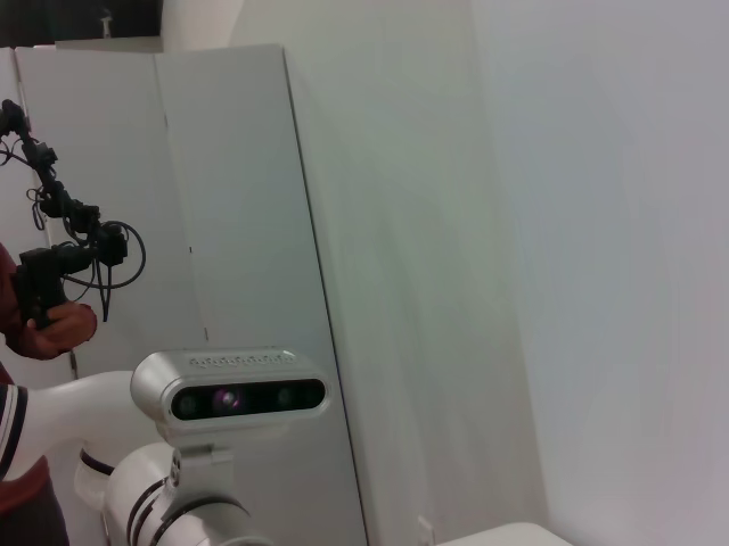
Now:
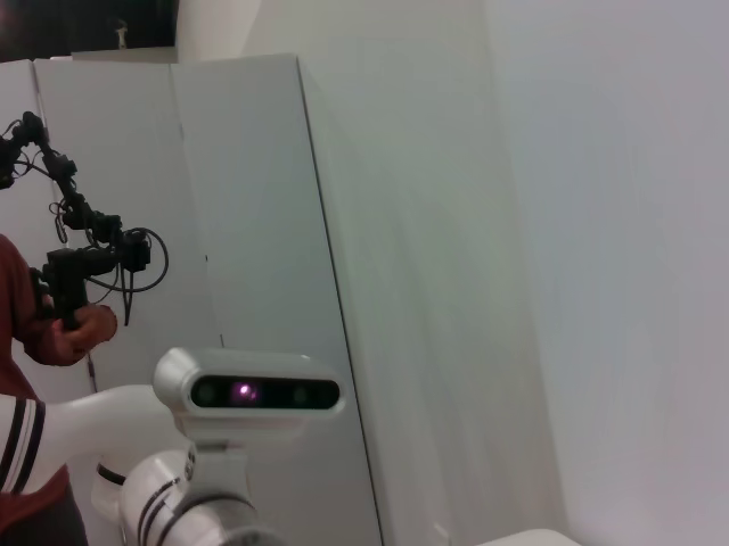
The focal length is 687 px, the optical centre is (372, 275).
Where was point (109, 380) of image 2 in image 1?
[91, 372]
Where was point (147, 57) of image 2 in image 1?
[132, 47]
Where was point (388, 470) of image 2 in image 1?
[372, 463]
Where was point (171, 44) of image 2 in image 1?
[156, 34]
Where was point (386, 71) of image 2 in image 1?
[373, 63]
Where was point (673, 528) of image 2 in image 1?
[653, 521]
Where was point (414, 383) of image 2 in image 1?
[398, 377]
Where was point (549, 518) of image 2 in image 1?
[531, 511]
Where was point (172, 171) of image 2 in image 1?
[156, 162]
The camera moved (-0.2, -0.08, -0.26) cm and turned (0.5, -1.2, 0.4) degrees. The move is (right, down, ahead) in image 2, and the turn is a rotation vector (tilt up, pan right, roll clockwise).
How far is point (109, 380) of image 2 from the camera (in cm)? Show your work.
In image 1: (91, 372)
Lens distortion: small
Without the rotation = (91, 372) rotated by (-0.5, 1.2, -0.4) degrees = (108, 379)
Parallax in x = 108 − 109 = -1 px, too small to triangulate
Depth ≈ 206.0 cm
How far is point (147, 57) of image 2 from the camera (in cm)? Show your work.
In image 1: (132, 47)
Lens distortion: small
Without the rotation = (132, 47) rotated by (-0.5, 1.2, -0.4) degrees = (147, 57)
Parallax in x = 147 − 147 = 0 px, too small to triangulate
Depth ≈ 539.1 cm
